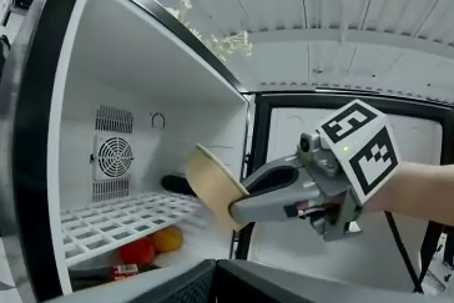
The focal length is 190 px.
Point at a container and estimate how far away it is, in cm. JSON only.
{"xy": [213, 188], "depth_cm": 21.4}
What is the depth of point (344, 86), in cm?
344.6
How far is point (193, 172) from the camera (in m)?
0.22
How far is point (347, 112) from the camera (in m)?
0.18
